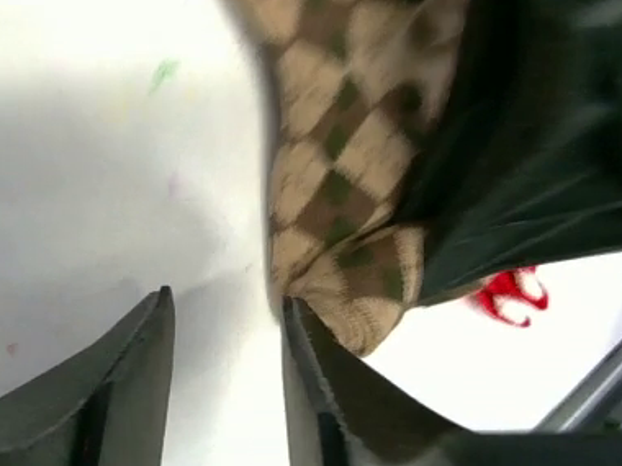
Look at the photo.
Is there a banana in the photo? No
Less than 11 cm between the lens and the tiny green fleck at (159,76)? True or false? false
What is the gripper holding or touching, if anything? Nothing clearly; its jaws look open
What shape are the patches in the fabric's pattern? Many of the patches are diamond-shaped.
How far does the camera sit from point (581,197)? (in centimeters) Point (581,197) sits about 18.7 cm away.
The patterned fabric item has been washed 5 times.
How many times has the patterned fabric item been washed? 5 times
